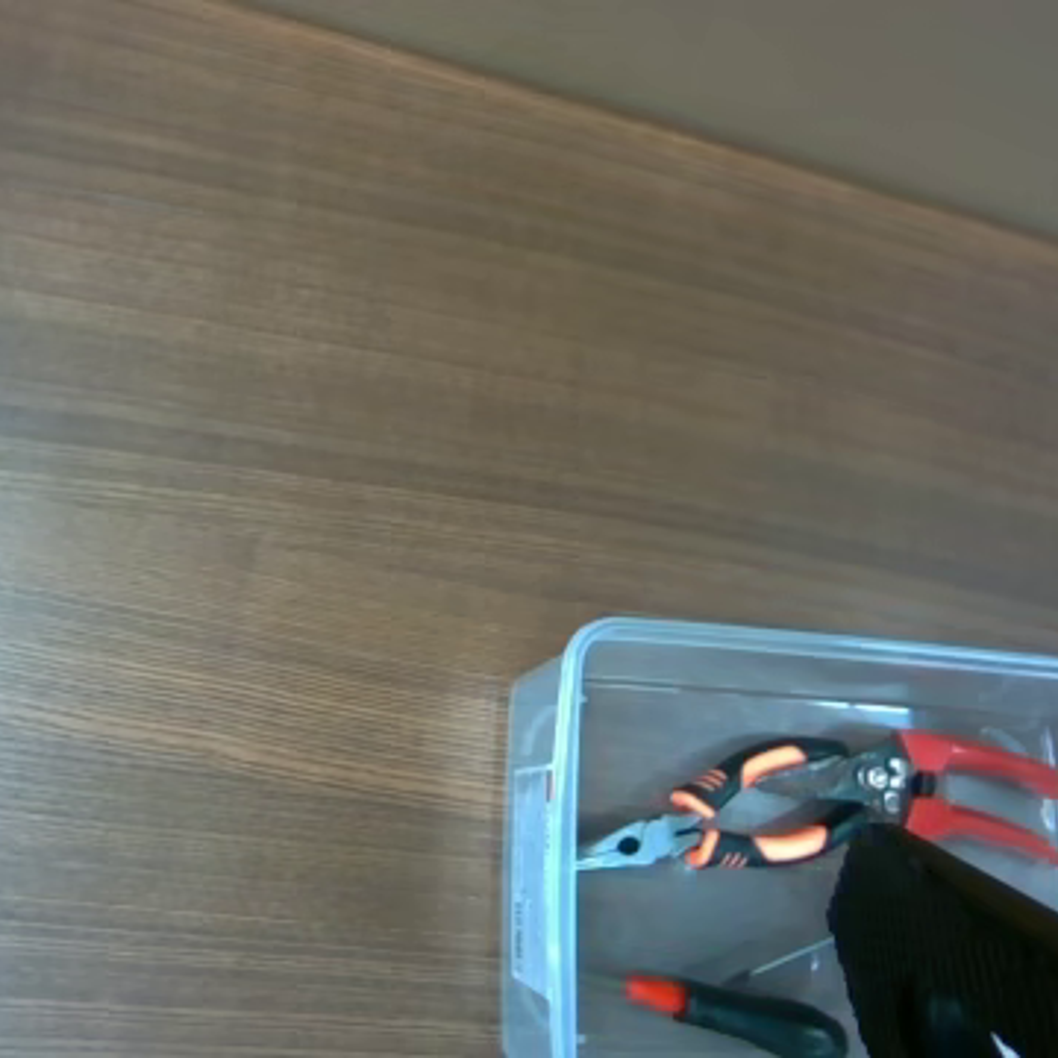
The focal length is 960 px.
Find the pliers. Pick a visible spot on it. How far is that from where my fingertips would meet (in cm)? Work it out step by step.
Where the fingertips would meet: at (386, 869), depth ≈ 9.5 cm
Pliers: at (877, 783), depth ≈ 43.6 cm
Ahead = object depth - fingertip depth = 43.6 - 9.5 = 34.1 cm
Right of the fingertips ≈ 22.2 cm
Down from the fingertips ≈ 8.2 cm
Total distance = sqrt(ahead^2 + right^2 + down^2) = sqrt(34.1^2 + 22.2^2 + 8.2^2) = 41.5 cm
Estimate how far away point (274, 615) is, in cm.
42.0
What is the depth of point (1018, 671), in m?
0.401
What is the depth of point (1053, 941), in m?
0.067
